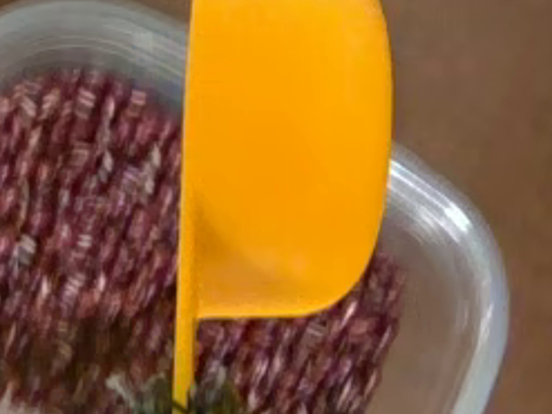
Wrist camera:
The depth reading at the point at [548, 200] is 29.8cm.
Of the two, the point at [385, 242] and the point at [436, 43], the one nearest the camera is the point at [385, 242].
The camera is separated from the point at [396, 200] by 19.6cm.
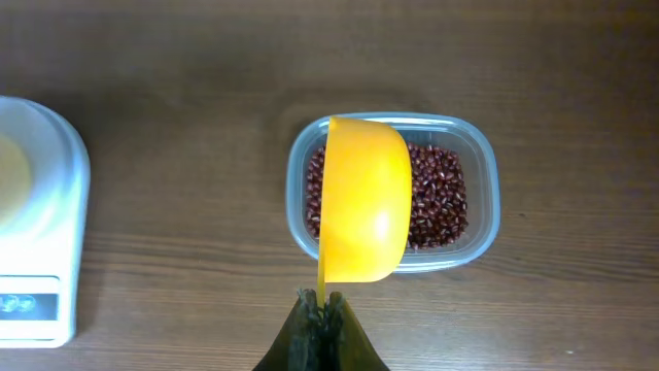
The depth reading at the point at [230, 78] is 34.7cm.
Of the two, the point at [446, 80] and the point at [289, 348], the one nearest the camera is the point at [289, 348].
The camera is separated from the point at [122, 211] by 32.1cm.
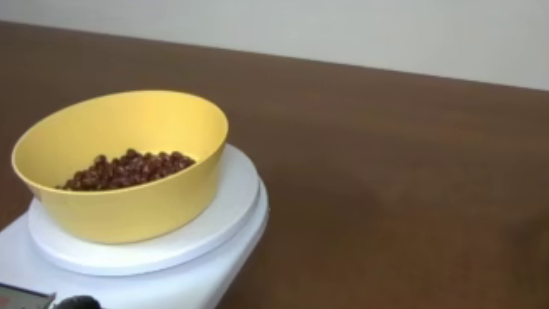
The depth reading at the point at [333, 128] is 51.5cm.
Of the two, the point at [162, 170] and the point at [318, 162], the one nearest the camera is the point at [162, 170].
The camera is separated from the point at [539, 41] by 53.6cm.
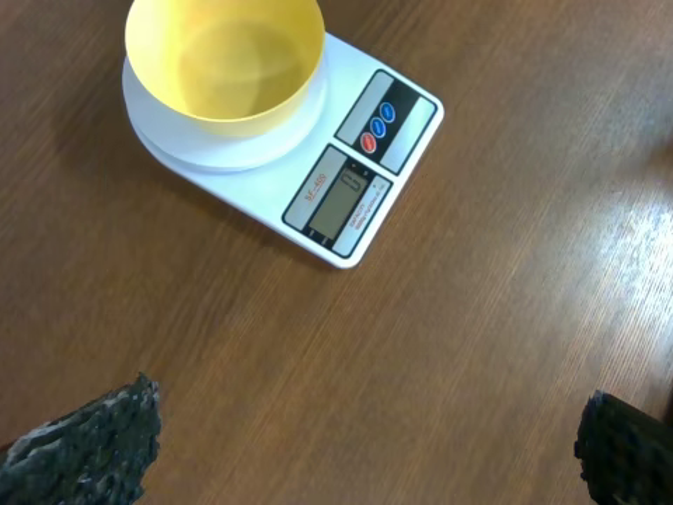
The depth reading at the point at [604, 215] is 34.3cm.
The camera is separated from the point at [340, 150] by 33.3cm.
